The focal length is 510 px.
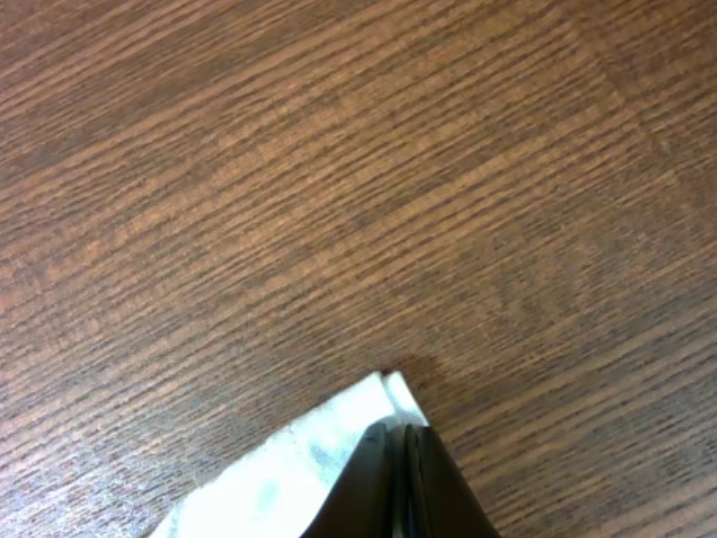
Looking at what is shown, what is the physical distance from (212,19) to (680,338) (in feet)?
0.417

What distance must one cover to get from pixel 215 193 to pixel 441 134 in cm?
5.3

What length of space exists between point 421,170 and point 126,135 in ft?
0.233

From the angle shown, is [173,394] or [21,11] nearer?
[173,394]

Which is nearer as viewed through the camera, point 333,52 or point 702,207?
point 702,207

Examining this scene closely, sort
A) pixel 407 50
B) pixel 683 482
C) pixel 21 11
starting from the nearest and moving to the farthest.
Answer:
pixel 683 482 < pixel 407 50 < pixel 21 11

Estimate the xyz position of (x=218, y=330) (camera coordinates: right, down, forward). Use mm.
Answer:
(-30, 13, 115)

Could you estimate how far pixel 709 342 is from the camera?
9.4cm

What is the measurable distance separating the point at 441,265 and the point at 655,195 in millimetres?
47

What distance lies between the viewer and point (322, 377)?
0.109 metres

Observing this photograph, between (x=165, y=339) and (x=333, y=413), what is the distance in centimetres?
4.2

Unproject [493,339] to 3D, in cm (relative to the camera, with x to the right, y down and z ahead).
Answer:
(2.8, 1.5, 10.3)

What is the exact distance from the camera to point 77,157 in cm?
12.8

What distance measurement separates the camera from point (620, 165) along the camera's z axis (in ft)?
0.333

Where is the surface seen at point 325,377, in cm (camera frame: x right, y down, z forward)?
(-0.7, 2.3, 10.9)

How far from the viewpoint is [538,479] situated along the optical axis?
0.098 m

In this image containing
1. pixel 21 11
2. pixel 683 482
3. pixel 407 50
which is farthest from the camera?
pixel 21 11

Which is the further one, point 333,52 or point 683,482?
point 333,52

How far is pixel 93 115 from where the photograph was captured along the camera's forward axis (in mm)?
129

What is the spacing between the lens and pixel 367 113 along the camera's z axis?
0.114 metres

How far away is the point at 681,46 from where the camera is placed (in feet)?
0.333

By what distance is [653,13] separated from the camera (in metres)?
0.103

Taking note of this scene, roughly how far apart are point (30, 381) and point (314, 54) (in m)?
0.099
